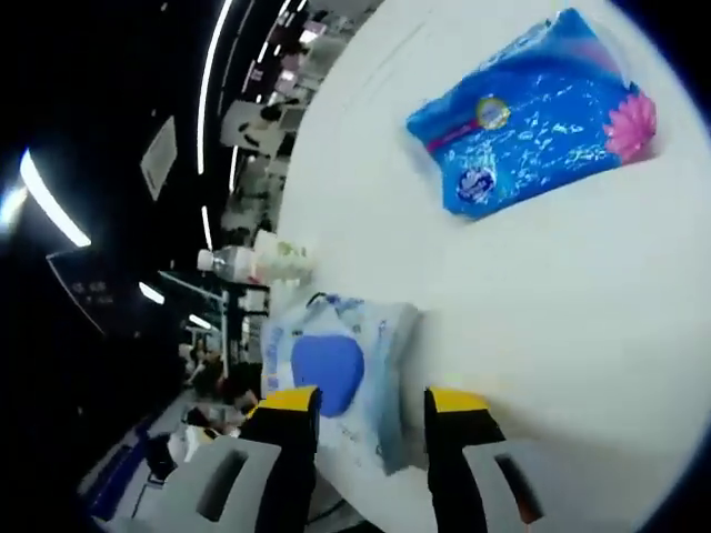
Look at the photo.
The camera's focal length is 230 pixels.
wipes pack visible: 1.
